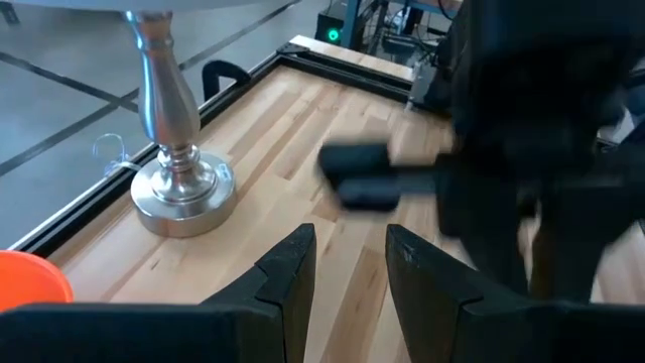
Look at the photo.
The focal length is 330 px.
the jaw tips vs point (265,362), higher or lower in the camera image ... higher
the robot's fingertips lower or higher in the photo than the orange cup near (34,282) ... higher
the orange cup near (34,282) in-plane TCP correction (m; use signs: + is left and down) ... +0.238, +0.104
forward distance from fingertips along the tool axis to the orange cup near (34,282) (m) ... 0.115
